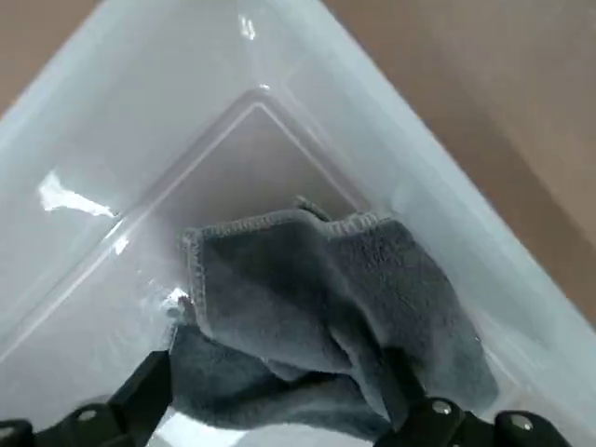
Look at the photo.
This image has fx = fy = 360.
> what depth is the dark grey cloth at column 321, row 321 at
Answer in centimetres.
Roughly 15.2 cm from the viewpoint.
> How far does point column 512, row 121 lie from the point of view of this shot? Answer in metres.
Roughly 0.175 m.
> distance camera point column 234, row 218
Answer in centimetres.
The camera is 17.5 cm from point column 234, row 218.
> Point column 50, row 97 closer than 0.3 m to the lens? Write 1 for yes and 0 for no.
1
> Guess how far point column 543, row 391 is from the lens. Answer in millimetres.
Maybe 202 mm.
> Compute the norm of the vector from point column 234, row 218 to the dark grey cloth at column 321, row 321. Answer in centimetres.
Estimated: 6.4 cm.
